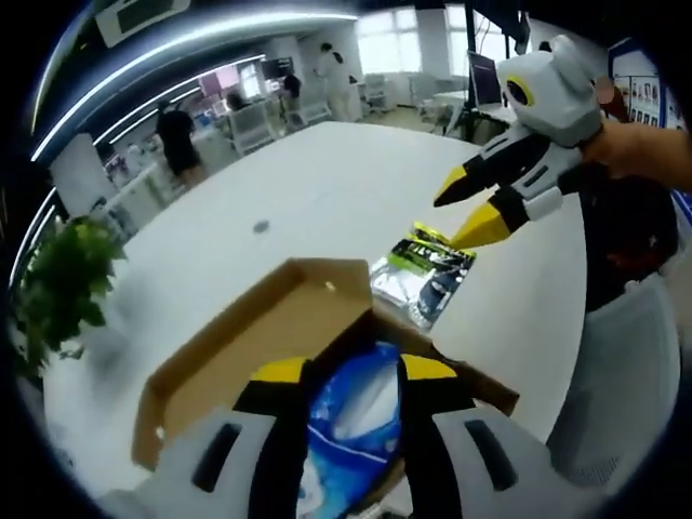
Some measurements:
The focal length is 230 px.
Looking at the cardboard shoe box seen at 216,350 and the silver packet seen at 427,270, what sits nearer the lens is the cardboard shoe box.
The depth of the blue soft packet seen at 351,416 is 16.4 cm.
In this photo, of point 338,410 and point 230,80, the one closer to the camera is point 338,410.
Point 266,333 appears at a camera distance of 25.9 cm.
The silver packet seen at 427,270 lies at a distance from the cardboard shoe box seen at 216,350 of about 31.6 cm.
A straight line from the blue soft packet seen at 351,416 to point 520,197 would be 21.7 cm long.
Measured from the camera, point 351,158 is 63.1 cm away.
